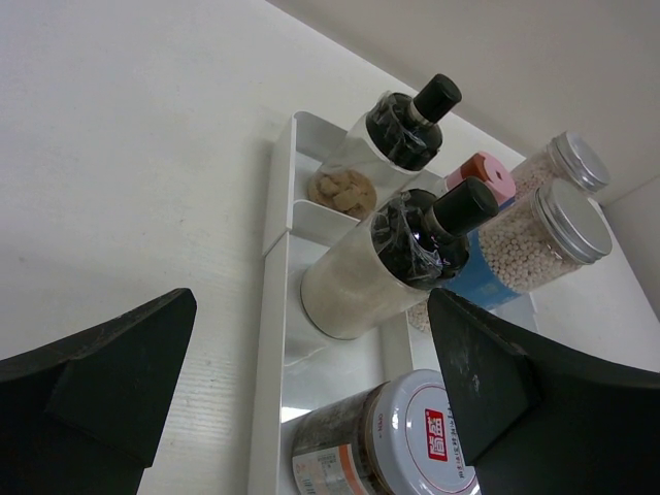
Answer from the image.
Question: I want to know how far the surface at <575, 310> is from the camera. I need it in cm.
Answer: 51.9 centimeters

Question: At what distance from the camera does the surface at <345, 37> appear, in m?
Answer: 0.573 meters

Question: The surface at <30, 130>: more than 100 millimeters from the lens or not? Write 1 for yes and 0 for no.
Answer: 1

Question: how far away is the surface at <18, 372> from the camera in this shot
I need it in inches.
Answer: 2.9 inches

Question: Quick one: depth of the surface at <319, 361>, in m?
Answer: 0.278 meters

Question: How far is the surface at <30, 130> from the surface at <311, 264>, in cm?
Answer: 20.9 centimeters

